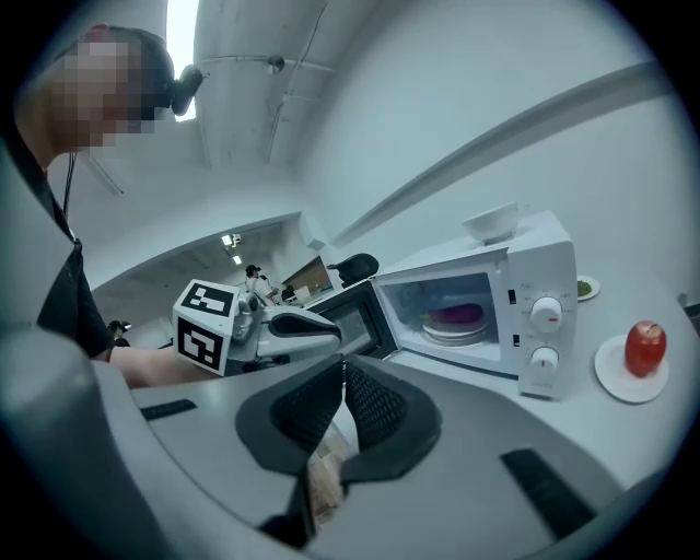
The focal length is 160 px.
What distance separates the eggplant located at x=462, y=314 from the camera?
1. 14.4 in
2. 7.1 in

1.

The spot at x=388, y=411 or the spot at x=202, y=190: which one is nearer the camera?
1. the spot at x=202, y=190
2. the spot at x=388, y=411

2.

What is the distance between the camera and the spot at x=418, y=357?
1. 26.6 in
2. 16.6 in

2.

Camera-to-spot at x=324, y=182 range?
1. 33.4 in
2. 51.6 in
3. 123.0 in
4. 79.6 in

4.

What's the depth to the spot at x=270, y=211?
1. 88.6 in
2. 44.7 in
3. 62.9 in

1.

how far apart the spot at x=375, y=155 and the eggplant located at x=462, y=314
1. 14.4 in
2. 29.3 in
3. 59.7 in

3.

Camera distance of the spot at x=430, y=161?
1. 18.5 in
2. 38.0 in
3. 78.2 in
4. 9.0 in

2.

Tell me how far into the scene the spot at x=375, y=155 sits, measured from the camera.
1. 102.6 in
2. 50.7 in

2.

